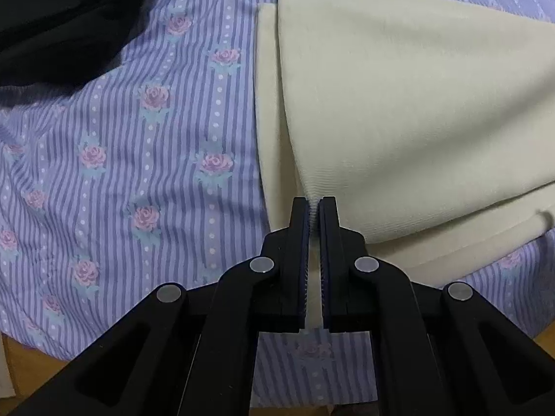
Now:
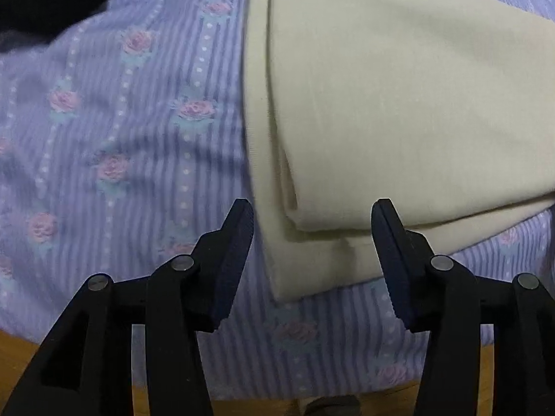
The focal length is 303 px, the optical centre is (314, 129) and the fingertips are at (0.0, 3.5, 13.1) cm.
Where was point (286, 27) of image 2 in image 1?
[296, 68]
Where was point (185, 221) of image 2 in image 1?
[214, 264]
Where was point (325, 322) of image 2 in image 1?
[338, 344]
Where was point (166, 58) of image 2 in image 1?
[184, 112]
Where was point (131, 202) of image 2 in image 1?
[166, 248]
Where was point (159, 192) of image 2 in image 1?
[189, 239]
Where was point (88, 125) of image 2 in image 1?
[118, 178]
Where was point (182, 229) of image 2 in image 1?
[212, 271]
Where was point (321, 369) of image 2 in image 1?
[337, 381]
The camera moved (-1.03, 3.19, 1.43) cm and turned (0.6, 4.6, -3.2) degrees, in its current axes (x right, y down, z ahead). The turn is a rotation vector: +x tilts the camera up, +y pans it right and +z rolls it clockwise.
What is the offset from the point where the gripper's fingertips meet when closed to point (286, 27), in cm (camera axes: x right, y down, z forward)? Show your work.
Same point in image 1: (296, 68)
Lens distortion: too large to triangulate
Estimated depth: about 18.8 cm
Right of the camera: about -1.8 cm
Down from the camera: about -6.6 cm
From the fingertips = (right, down, depth) - fingertips = (-1.8, -6.6, 18.8) - (0.0, 3.5, 13.1) = (-1.8, -10.1, 5.7) cm
Between the fingers? no
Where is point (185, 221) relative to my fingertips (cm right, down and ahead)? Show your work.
Same point in image 1: (214, 264)
Lens distortion: too large to triangulate
Estimated depth: about 14.5 cm
Right of the camera: about -6.9 cm
Down from the camera: about 4.9 cm
From the fingertips = (right, down, depth) - fingertips = (-6.9, 4.9, 14.5) - (0.0, 3.5, 13.1) = (-6.9, 1.4, 1.4) cm
Between the fingers? no
